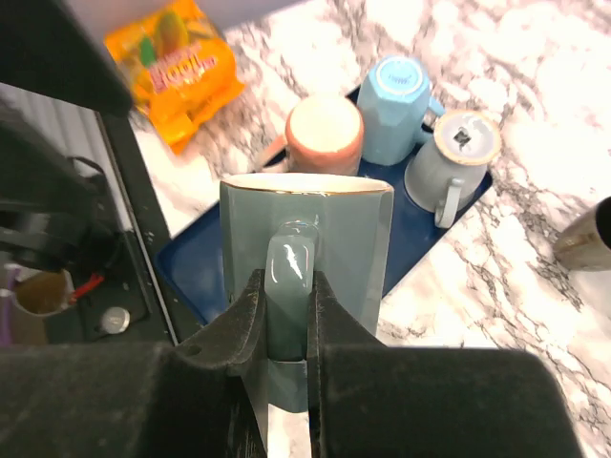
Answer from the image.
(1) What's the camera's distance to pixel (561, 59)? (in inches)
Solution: I'd estimate 20.3 in.
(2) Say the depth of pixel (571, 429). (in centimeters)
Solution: It's about 3.0 cm away.
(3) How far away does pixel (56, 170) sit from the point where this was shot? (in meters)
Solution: 0.112 m or so.
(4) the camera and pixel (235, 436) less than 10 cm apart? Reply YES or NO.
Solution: YES
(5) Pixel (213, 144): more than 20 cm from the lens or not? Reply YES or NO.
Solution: YES
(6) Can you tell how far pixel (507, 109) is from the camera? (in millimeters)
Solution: Roughly 490 mm.
